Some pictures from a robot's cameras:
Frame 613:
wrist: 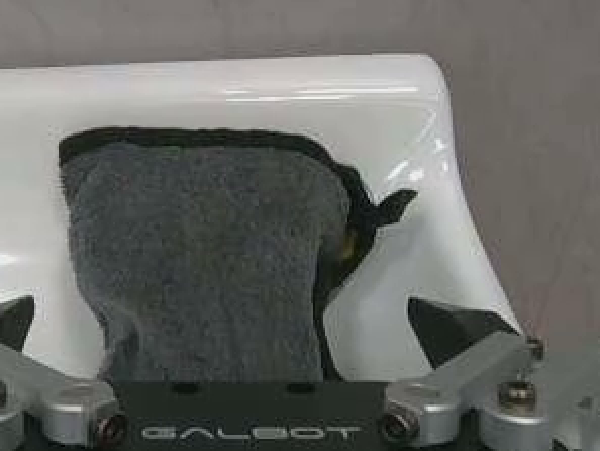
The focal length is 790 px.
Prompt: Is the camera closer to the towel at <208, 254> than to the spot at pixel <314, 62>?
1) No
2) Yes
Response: 2)

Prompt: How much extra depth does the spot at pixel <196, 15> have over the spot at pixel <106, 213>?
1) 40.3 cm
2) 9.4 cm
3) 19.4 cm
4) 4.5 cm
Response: 4)

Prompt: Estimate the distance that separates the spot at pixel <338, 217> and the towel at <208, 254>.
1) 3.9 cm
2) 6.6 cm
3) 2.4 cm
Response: 1)

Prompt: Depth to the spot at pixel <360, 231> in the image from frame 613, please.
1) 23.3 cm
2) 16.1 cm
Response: 1)

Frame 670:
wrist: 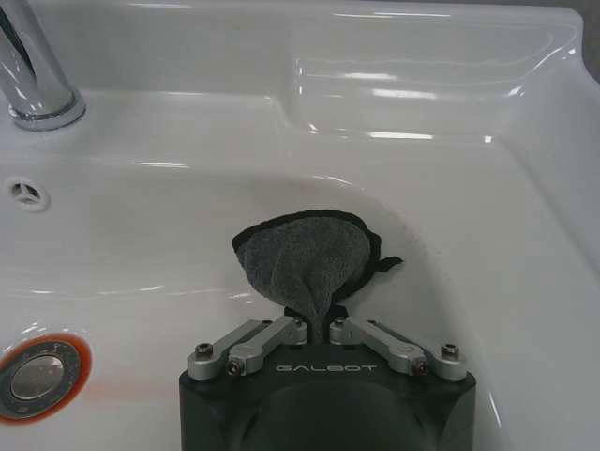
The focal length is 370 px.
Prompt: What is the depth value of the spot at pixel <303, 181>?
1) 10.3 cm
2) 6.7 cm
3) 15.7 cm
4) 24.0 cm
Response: 4)

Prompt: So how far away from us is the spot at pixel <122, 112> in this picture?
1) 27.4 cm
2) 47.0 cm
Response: 1)

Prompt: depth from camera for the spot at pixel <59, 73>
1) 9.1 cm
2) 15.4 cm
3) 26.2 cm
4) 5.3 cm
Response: 3)

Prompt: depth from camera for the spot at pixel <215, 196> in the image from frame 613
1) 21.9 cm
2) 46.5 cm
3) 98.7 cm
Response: 1)

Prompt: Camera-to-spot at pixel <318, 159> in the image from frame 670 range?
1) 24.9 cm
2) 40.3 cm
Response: 1)

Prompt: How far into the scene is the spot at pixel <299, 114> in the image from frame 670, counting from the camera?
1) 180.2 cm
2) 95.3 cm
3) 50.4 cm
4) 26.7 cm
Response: 4)

